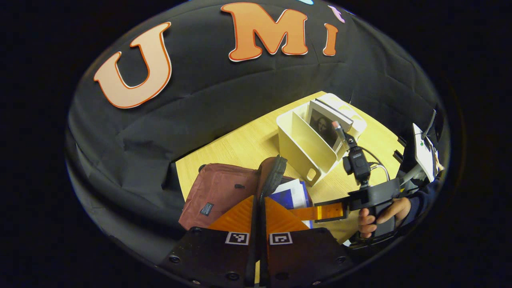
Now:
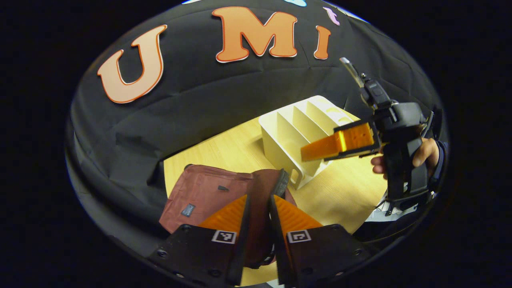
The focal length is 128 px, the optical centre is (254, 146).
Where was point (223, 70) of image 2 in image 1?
[236, 69]
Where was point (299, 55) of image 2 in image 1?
[309, 52]
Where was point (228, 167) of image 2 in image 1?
[244, 165]
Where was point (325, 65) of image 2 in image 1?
[333, 61]
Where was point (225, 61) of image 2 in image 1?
[239, 59]
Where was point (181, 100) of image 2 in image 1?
[193, 101]
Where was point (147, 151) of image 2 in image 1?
[157, 154]
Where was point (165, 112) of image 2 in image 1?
[176, 114]
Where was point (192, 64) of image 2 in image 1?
[203, 63]
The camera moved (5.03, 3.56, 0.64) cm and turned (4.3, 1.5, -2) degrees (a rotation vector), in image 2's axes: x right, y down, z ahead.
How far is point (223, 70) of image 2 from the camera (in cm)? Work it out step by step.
Same point in image 1: (236, 69)
Lens distortion: too large to triangulate
Depth by eye: about 36.8 cm
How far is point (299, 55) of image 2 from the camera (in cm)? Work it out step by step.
Same point in image 1: (309, 52)
Lens distortion: too large to triangulate
Depth by eye: about 44.0 cm
